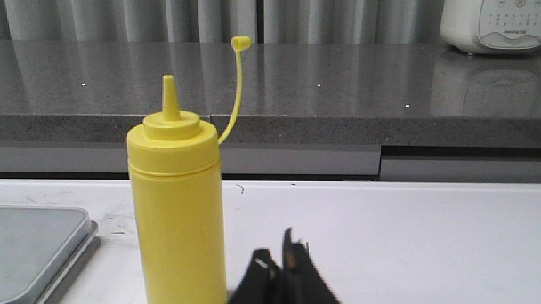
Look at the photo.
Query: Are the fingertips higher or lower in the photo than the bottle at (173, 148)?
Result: In the photo, the fingertips appear lower than the bottle at (173, 148).
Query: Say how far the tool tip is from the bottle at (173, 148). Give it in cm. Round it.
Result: Looks like 18 centimetres.
